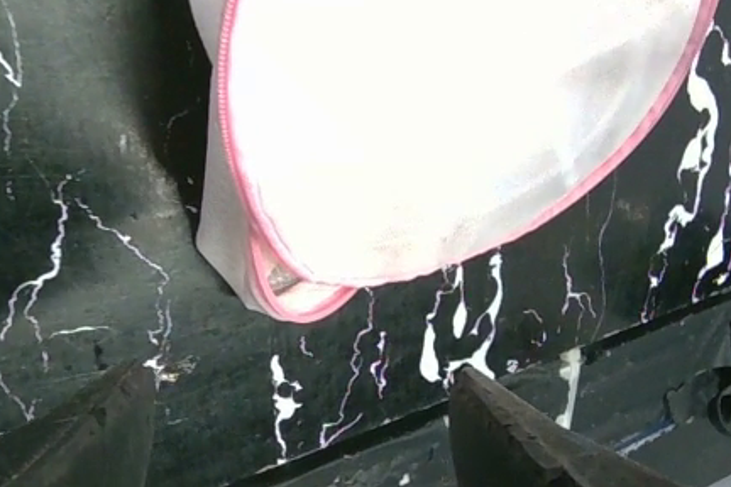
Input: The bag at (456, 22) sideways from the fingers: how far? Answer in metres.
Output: About 0.039 metres right.
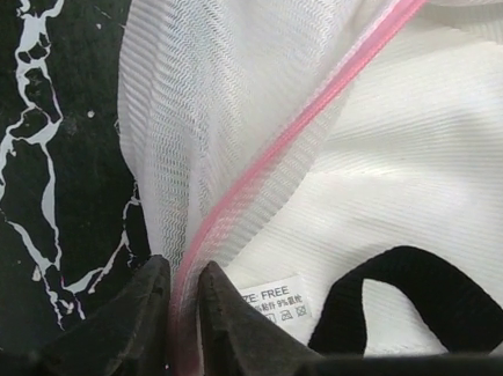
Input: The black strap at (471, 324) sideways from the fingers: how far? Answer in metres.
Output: About 0.093 metres right.
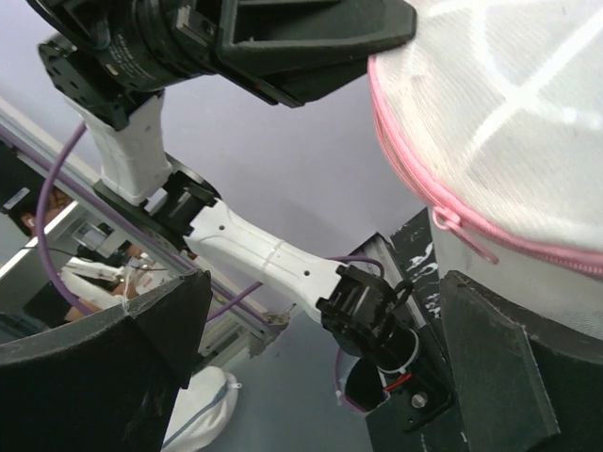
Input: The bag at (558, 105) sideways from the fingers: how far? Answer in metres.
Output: About 0.076 metres right.
